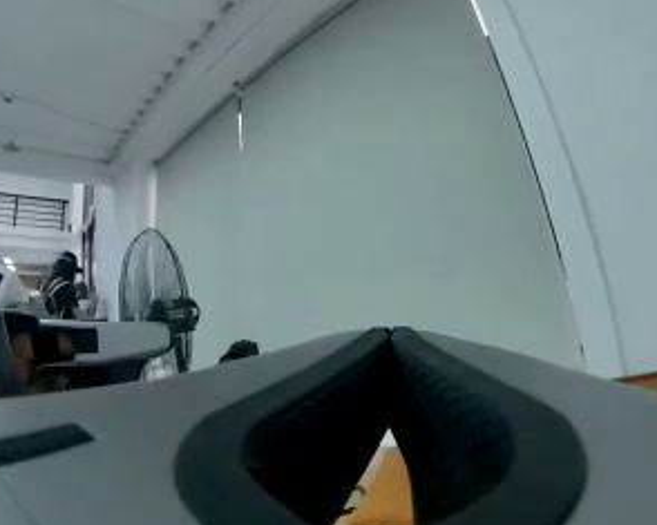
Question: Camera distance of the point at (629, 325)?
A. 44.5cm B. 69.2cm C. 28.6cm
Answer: B

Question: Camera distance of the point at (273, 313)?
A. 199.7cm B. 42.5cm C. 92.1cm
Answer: A

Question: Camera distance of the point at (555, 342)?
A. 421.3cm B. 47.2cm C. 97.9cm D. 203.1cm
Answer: C

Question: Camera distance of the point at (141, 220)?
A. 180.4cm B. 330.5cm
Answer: B

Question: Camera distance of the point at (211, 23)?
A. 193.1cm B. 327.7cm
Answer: A

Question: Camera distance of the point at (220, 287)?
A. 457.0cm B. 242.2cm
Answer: B

